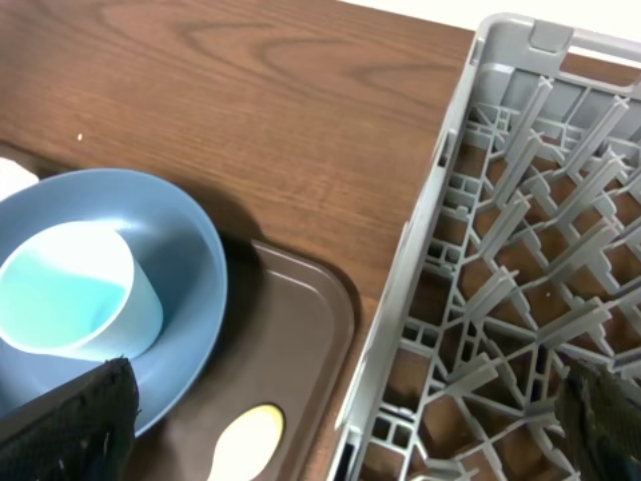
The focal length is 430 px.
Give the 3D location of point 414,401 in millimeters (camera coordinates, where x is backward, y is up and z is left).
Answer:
(-285, -107, -63)

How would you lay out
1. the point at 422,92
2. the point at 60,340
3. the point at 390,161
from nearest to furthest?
the point at 60,340 < the point at 390,161 < the point at 422,92

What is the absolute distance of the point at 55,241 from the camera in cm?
26.1

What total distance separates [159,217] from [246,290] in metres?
0.087

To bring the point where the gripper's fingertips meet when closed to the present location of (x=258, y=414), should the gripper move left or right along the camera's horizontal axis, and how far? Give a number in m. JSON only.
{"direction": "left", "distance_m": 0.045}

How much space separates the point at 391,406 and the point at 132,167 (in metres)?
0.294

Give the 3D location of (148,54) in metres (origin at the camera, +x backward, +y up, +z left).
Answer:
(-0.455, 0.193, 0.177)

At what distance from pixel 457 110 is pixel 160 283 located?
247mm

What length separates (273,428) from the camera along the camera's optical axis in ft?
0.926

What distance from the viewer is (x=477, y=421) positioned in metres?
0.276

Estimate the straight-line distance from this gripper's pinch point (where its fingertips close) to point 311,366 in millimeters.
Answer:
215

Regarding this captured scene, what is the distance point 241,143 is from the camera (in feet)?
1.306

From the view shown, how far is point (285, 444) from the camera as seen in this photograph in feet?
0.913

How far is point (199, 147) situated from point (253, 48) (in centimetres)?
13.5

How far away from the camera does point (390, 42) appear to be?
0.453m

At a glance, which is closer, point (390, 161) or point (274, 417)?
point (274, 417)

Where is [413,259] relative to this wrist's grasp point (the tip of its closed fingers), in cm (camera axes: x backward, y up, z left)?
(-13.7, 2.4, -4.5)

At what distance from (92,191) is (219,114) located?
0.460 ft

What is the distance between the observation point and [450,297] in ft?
1.009

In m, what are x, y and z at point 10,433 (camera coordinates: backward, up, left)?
(-0.068, -0.029, 0.047)

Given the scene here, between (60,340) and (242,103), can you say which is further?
(242,103)

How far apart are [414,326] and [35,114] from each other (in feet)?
1.312

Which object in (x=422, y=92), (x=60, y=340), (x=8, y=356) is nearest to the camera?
(x=60, y=340)

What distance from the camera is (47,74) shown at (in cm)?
44.6

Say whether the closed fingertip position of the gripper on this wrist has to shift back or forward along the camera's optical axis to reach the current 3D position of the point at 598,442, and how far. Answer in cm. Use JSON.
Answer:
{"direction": "back", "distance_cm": 1.9}

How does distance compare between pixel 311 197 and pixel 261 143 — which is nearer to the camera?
pixel 311 197

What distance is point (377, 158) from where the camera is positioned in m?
0.385
